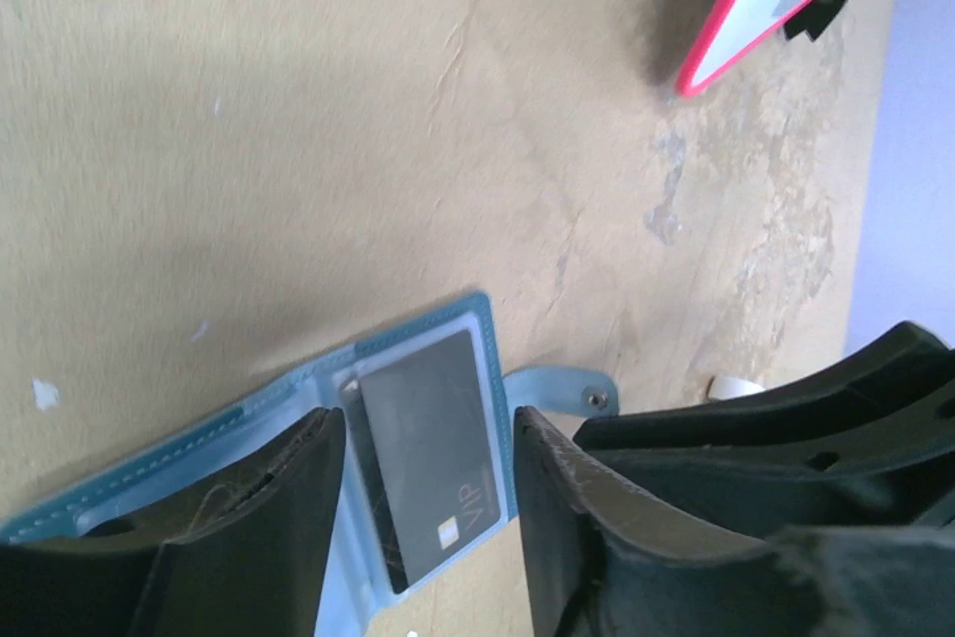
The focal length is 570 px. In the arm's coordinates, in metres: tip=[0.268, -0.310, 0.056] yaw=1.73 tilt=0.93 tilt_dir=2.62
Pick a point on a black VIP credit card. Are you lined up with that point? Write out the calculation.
Black VIP credit card: pixel (430, 474)
Where the gripper would land, going straight down: (343, 385)
Offset right in the picture ≈ 0.034 m
Offset up in the picture ≈ -0.038 m
Picture right, in the arm's axes = (cos(yaw), sin(yaw)) = (cos(1.73), sin(1.73)) = (-0.159, 0.987)
Picture up, in the arm's axes = (-sin(yaw), cos(yaw)) = (-0.987, -0.159)
Move = offset right × picture right + offset up × picture up = 0.034 × (-0.159, 0.987) + (-0.038) × (-0.987, -0.159) = (0.032, 0.040) m
Goal = tip + move = (0.268, -0.310) + (0.032, 0.040) = (0.300, -0.270) m
Length of the move = √(0.032² + 0.040²) = 0.051 m
Lined up (within 0.02 m)? 0.051 ≥ 0.02, so no
